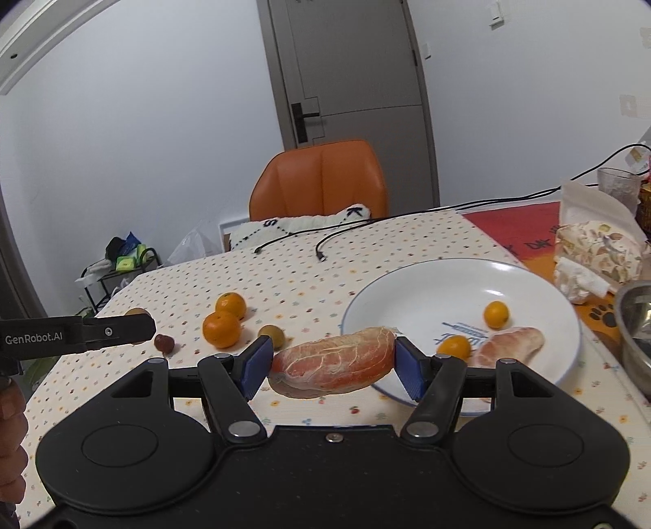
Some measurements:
In terms of distance to the camera, which is greater: the worktop seen at (285, 285) or the white plate seen at (407, 281)?
The worktop
In terms of distance to the camera, which is greater: the matching segment seen at (511, 344) or the spot at (229, 157)?
The spot at (229, 157)
In terms of distance to the camera, which is greater: the peeled pomelo segment seen at (334, 366) or the spot at (206, 124)?
The spot at (206, 124)
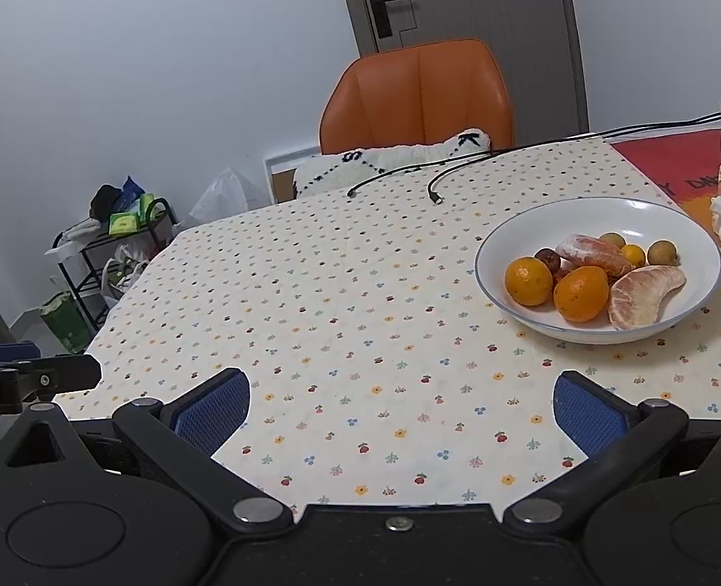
In terms of distance to the camera, which is greater: the spot at (303, 52) or the white bowl seen at (698, 236)?
The spot at (303, 52)
In terms of distance to the camera, which is greater: the spot at (140, 382) or the spot at (661, 364)?
The spot at (140, 382)
In terms of distance to the camera, which is greater: the spot at (113, 258) or the spot at (438, 149)?
The spot at (113, 258)
